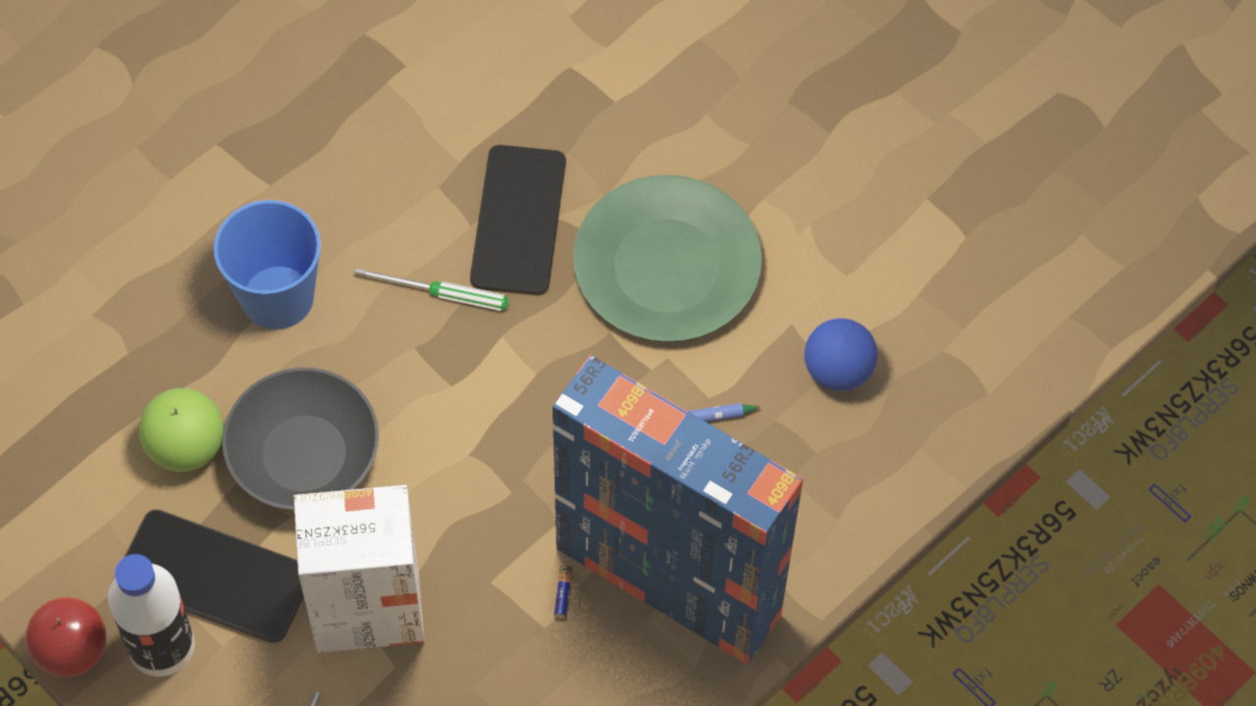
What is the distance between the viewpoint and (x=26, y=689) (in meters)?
3.207

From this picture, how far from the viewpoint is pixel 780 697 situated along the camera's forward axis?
10.541ft

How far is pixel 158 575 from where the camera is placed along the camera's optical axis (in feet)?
7.515

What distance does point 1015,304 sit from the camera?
255.7cm

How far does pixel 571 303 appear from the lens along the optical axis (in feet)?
8.374

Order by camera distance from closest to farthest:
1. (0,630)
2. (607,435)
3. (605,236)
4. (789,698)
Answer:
(607,435) → (0,630) → (605,236) → (789,698)

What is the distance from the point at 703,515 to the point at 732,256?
0.423 metres

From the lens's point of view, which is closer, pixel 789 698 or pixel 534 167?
pixel 534 167

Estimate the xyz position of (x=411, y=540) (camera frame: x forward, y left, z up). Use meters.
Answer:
(2.278, 0.169, -0.147)

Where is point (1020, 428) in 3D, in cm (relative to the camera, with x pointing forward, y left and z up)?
(250.4, -33.7, -6.5)

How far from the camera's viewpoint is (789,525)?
7.300 ft

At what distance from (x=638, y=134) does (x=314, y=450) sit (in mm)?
419

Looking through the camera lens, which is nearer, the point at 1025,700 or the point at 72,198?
the point at 72,198

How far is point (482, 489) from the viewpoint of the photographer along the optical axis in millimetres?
2473

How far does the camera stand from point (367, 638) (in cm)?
238.9

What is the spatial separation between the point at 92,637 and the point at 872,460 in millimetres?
669

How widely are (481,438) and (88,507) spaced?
13.22 inches
